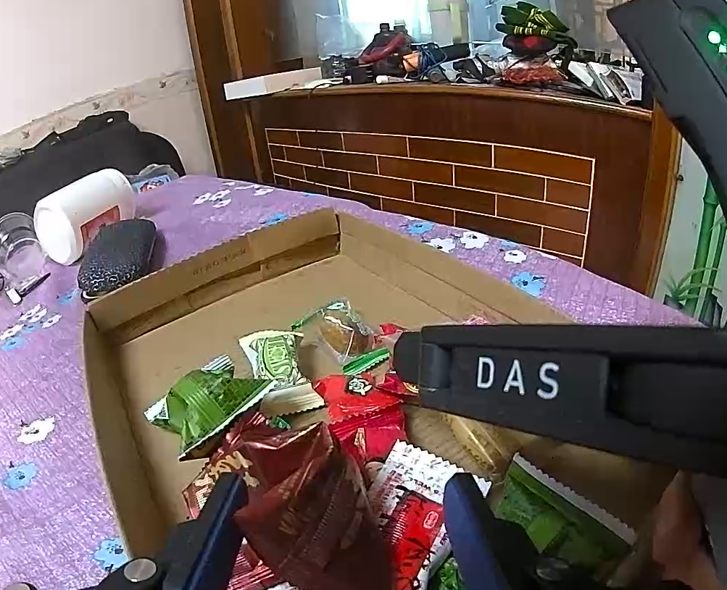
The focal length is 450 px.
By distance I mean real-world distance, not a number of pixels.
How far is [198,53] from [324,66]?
1.715 ft

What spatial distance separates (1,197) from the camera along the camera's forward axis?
1052 mm

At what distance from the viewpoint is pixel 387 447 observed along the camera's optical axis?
0.524ft

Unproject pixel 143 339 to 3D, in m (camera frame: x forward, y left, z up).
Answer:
(0.280, 0.152, -0.027)

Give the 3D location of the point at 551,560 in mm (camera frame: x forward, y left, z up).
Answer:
(69, -37, -49)

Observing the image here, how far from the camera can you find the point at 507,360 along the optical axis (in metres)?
0.08

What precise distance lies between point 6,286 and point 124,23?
4.964 ft

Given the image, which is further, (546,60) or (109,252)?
(546,60)

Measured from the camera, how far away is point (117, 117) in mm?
1367

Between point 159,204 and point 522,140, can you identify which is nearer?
point 159,204

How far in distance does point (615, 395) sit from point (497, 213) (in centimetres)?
89.8

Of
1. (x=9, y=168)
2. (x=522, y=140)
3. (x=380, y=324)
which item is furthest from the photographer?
(x=9, y=168)

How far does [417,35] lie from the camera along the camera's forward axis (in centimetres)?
102.7

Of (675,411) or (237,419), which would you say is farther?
(237,419)

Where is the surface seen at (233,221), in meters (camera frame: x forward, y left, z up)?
(0.437, 0.131, 0.077)

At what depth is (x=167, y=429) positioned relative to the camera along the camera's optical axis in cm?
20.4

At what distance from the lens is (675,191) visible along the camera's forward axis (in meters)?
0.73

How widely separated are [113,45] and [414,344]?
1877 mm

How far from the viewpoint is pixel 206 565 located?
6.9cm

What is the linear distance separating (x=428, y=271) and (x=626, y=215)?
66.6 centimetres

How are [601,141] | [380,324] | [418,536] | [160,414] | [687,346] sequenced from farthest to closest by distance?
1. [601,141]
2. [380,324]
3. [160,414]
4. [418,536]
5. [687,346]

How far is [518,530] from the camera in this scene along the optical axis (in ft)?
0.26

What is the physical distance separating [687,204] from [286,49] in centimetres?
127.9
